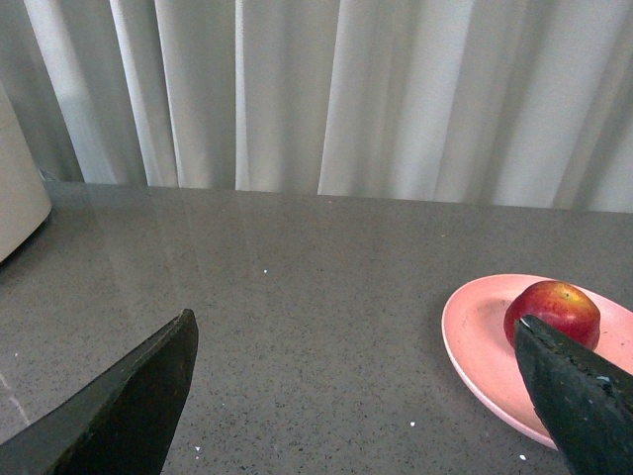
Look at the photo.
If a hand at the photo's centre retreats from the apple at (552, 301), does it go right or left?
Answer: left
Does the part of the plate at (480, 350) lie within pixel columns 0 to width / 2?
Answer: no
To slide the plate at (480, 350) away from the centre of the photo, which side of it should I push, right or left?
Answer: left
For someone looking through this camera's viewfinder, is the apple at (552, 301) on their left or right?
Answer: right
